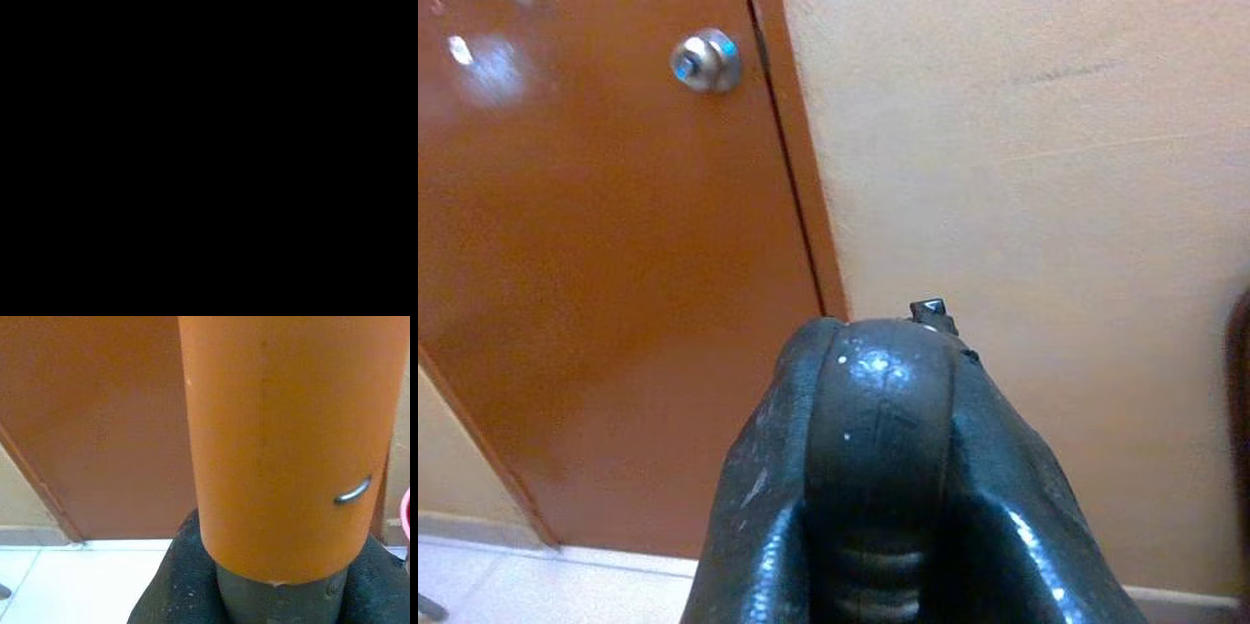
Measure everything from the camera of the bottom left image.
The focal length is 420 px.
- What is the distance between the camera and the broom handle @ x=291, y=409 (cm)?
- 5 cm.
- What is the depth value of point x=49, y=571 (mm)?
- 1128 mm.
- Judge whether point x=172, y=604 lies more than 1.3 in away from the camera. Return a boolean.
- True
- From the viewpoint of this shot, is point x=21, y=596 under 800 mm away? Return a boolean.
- False
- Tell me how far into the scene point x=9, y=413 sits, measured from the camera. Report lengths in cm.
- 92 cm.
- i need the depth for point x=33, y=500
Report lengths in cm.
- 109 cm.
